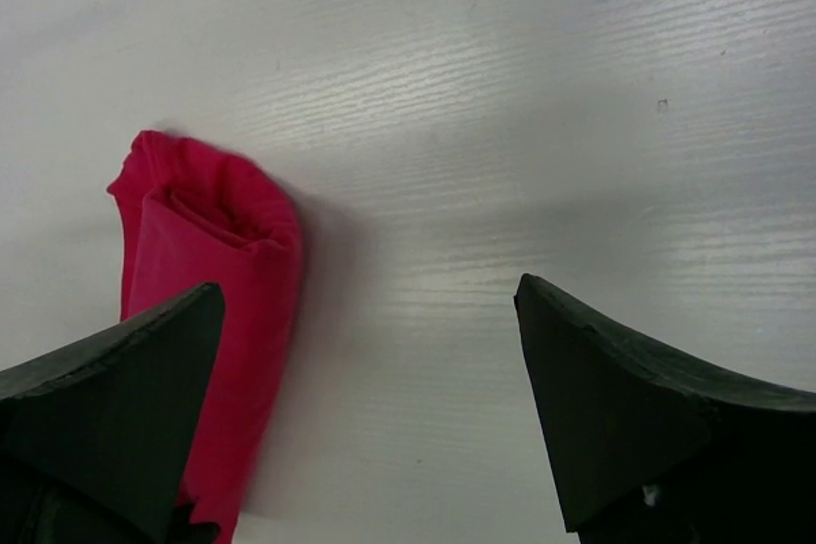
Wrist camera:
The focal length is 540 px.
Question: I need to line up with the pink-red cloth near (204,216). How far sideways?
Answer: left 80 millimeters

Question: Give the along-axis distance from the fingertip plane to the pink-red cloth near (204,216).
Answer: 82 millimeters

